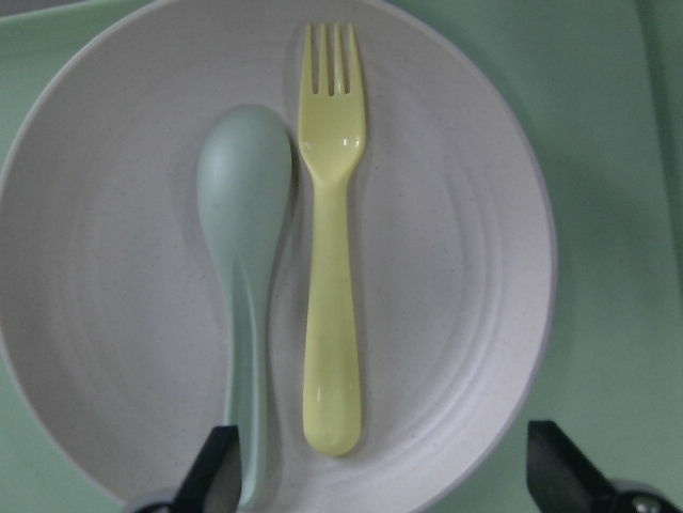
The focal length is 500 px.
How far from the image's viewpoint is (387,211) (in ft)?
0.633

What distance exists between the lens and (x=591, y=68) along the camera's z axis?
0.191 m

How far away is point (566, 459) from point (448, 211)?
3.84 inches

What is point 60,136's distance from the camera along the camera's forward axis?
0.178m

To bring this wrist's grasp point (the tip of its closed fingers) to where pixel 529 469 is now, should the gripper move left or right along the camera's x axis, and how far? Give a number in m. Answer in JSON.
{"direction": "right", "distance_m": 0.044}

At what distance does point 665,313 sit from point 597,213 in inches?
1.85

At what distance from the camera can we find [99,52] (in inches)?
6.66

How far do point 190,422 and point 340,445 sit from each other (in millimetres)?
61

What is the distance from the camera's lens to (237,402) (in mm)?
194

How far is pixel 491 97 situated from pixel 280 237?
9.2 centimetres

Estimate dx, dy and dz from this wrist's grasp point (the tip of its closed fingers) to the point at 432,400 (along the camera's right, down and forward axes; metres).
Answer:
(0.022, -0.003, 0.030)

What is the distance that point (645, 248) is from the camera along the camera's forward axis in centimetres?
19.1

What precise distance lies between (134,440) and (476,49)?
7.96 inches

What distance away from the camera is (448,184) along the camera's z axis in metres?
0.190

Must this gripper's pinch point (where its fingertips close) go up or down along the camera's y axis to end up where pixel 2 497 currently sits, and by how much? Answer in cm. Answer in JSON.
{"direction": "down", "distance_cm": 4.1}

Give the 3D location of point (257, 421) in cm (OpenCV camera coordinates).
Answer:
(-3.3, 6.3, 19.2)

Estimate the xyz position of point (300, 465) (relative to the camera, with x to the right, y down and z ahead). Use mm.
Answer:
(-17, 81, 194)

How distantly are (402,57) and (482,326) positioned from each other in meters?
0.104

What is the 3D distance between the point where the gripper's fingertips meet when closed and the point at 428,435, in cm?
3.5

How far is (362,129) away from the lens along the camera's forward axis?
0.613 ft

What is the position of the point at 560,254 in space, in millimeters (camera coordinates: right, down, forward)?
(85, -1, 193)

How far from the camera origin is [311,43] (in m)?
0.185
